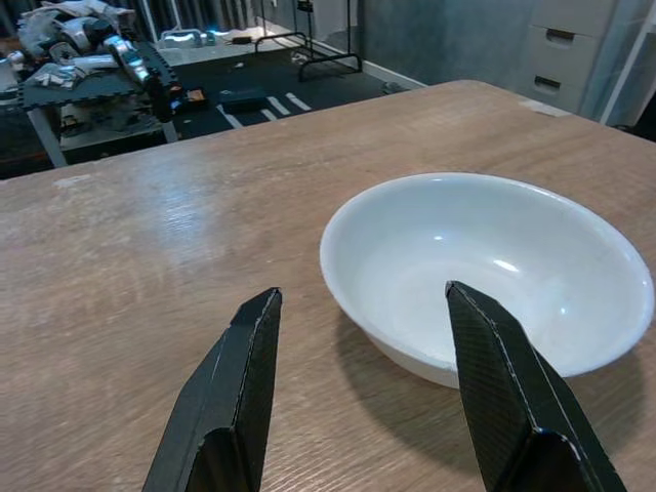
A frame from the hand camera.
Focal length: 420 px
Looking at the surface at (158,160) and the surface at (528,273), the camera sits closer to the surface at (528,273).
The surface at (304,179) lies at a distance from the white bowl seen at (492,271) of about 7.2 in.
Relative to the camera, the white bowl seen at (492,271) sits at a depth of 9.5 in.
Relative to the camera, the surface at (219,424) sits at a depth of 2.6 in.
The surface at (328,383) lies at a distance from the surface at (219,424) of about 5.6 in.
